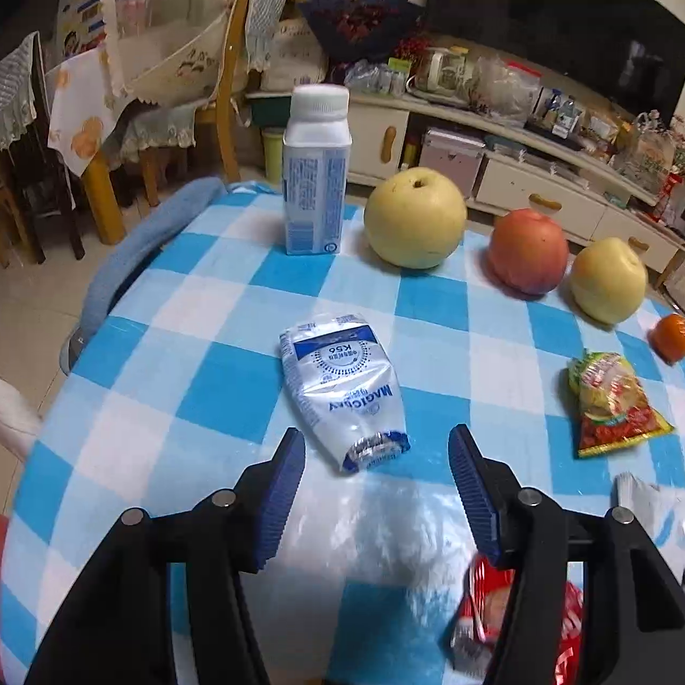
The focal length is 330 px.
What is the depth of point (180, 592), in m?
0.104
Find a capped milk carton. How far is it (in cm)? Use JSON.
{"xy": [317, 177], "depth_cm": 20.5}
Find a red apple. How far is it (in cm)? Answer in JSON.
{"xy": [529, 253], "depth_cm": 23.5}
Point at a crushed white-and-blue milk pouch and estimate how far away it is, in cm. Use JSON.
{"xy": [341, 392], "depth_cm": 16.3}
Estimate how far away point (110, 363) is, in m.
0.171
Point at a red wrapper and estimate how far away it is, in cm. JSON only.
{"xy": [489, 607], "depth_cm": 11.4}
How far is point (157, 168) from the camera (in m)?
1.057
